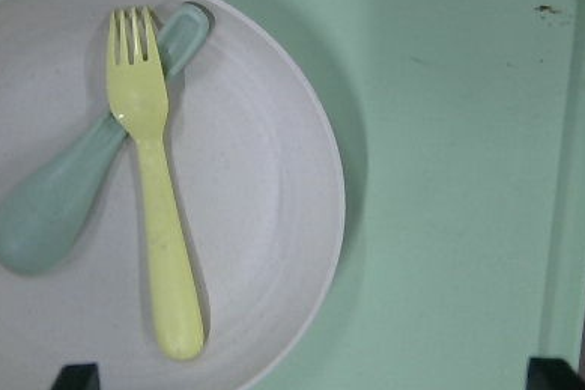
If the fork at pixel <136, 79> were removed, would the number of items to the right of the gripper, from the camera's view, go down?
no
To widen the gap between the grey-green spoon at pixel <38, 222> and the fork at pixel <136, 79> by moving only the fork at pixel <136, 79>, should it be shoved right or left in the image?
right
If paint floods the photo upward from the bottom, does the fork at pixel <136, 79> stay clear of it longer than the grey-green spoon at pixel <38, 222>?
yes
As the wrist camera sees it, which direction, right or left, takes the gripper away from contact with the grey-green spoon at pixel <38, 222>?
right
